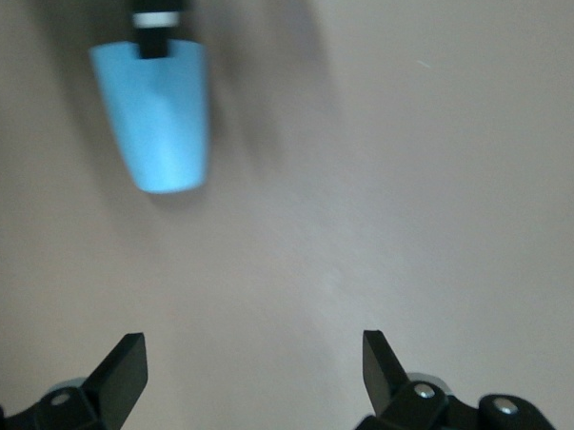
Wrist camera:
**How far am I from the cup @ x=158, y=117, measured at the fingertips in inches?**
6.7

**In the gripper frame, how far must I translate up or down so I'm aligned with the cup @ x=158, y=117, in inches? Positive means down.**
-4.3

